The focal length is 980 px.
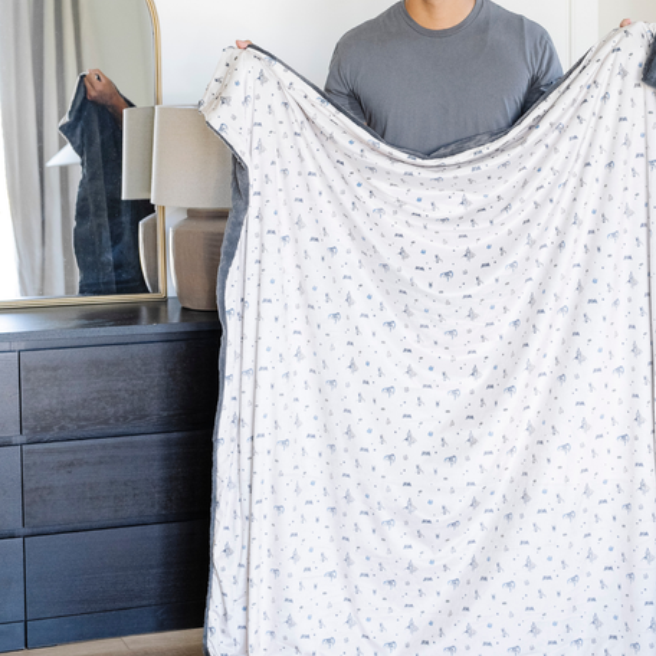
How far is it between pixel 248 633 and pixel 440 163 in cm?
111

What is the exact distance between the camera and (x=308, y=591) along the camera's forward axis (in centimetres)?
217

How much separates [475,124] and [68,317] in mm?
1130

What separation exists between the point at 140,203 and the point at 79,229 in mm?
180

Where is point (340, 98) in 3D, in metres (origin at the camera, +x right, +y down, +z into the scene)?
(0.03, -0.56, 2.37)

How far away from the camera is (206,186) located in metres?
2.46

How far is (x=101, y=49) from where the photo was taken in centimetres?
266

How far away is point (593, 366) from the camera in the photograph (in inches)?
83.0

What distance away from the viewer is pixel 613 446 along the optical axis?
2.13 meters

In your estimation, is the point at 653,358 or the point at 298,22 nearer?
the point at 653,358

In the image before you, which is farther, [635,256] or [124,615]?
[124,615]

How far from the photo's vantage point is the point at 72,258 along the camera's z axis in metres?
2.70

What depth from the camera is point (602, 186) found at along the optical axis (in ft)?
6.93

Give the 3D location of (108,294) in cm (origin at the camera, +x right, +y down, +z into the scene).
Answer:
(-61, -9, 274)

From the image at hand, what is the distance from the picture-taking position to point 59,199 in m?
2.68

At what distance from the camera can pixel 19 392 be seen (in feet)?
7.59

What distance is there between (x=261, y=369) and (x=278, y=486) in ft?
0.87

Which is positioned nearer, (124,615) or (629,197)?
(629,197)

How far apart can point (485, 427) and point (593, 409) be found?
9.3 inches

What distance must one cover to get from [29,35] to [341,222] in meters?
1.10

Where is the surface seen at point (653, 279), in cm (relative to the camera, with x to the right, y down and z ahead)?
(69, -10, 208)
